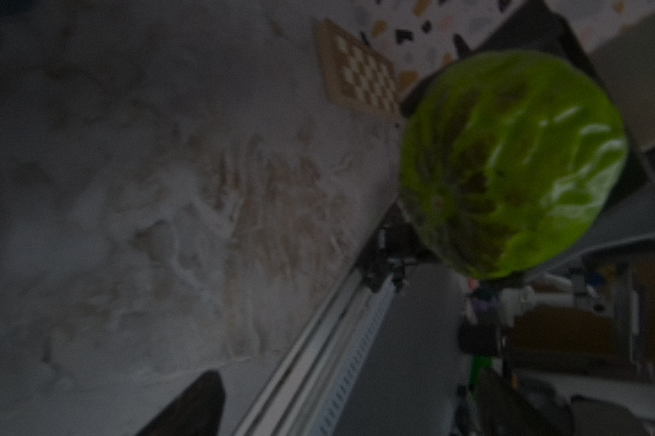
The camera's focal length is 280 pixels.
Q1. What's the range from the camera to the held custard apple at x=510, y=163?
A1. About 0.074m.

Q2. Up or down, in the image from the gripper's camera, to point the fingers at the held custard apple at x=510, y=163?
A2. Up.

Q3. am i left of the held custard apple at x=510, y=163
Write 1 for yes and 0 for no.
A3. 1

